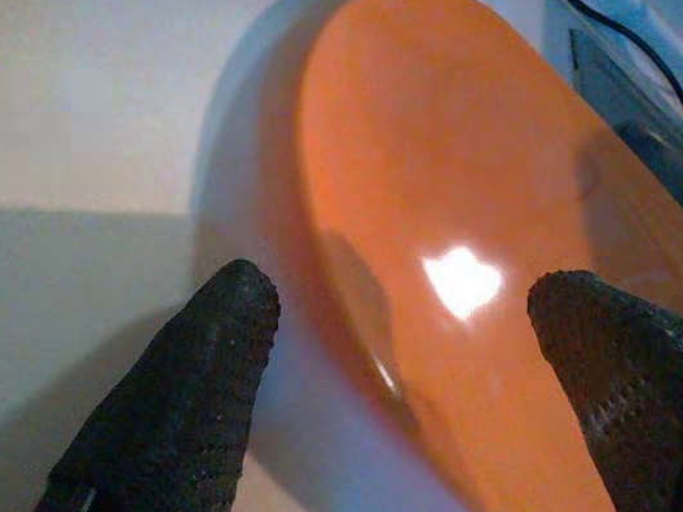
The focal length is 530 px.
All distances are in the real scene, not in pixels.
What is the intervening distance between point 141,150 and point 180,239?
0.023m

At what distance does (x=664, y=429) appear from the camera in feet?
0.212

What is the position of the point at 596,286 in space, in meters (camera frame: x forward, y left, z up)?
(0.087, -0.044, -0.005)

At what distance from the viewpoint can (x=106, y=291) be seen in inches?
3.97

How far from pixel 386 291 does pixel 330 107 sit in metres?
0.056

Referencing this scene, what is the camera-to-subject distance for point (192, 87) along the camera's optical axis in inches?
5.39

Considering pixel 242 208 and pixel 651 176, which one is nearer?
pixel 242 208

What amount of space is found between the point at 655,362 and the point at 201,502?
0.063m

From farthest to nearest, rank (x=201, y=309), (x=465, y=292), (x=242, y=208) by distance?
(x=465, y=292) > (x=242, y=208) > (x=201, y=309)

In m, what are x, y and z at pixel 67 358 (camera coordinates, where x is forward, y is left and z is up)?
(0.092, 0.047, -0.018)

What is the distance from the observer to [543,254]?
18.9 centimetres

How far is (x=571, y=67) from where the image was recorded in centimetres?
34.5

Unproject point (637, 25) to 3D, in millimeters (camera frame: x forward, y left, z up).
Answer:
(448, -261, 204)

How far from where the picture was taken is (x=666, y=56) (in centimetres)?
45.8

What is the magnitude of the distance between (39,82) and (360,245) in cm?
7.9

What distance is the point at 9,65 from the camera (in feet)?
0.367

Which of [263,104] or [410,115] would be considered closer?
[263,104]

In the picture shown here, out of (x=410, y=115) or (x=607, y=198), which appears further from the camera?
(x=607, y=198)

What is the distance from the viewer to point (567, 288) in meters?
0.093

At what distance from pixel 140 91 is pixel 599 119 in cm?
22.0

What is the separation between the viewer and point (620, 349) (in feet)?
0.246

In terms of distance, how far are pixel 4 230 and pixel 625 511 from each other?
4.41 inches

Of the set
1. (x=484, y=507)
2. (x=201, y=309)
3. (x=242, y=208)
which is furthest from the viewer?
(x=242, y=208)
